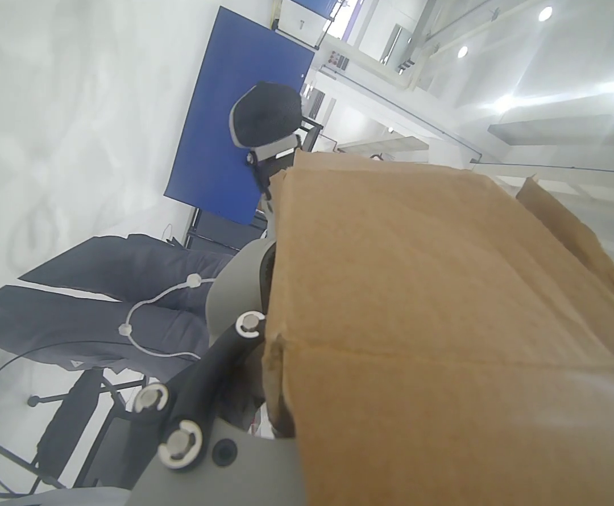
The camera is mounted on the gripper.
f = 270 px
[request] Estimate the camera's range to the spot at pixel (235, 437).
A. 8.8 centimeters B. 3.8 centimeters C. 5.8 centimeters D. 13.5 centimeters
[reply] C
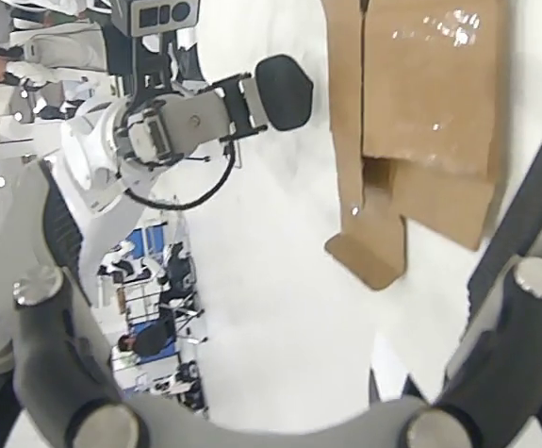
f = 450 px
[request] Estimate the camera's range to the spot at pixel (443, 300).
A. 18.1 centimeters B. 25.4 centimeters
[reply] B
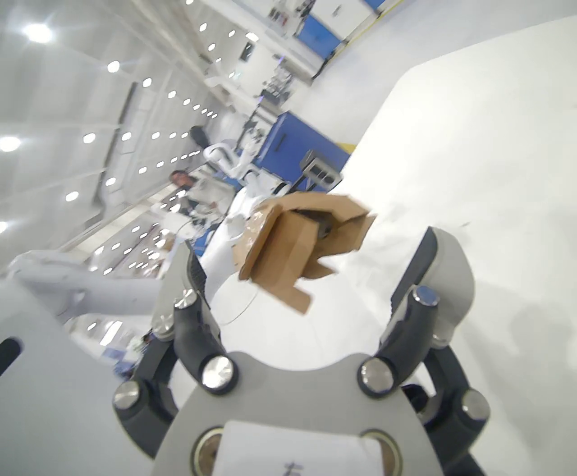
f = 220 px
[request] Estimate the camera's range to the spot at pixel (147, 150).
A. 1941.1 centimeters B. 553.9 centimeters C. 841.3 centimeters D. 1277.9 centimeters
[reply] B
